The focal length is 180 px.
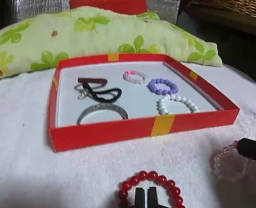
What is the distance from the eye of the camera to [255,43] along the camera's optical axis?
0.797 m

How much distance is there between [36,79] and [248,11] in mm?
856

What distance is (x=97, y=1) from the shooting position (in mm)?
846

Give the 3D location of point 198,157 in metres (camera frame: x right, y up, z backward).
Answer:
(0.081, -0.059, -0.184)

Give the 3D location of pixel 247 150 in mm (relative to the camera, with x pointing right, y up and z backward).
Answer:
(121, -41, -147)

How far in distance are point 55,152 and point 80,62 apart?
0.265 m

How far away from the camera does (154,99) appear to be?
283mm

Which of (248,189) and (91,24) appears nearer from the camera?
(248,189)

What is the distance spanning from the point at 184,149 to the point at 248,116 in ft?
0.642

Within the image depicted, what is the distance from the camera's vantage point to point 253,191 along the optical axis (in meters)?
0.141

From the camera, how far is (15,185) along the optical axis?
13.8 cm

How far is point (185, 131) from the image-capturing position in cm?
22.2

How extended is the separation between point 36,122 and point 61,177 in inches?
4.30

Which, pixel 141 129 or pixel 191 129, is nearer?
pixel 141 129

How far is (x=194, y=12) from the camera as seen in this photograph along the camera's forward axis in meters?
0.911

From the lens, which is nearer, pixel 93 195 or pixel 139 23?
pixel 93 195

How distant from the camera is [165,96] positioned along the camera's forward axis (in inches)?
11.17
